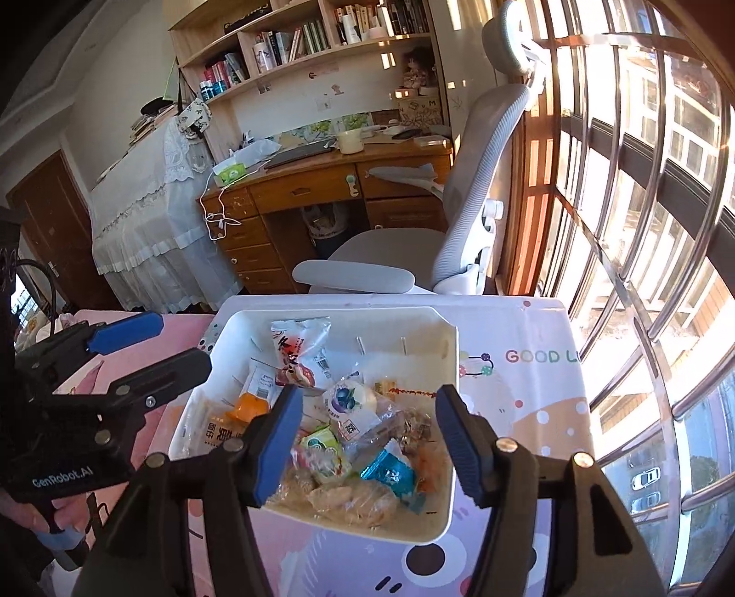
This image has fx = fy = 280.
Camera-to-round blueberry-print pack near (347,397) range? ~30.8 cm
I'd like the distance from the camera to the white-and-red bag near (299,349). ~34.8 cm
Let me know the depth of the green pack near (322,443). ~27.2 cm
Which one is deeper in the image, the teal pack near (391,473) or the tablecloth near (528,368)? the tablecloth
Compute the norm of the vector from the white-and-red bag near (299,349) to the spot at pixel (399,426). ~15.7 cm
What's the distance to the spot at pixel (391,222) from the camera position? ~108.0 cm
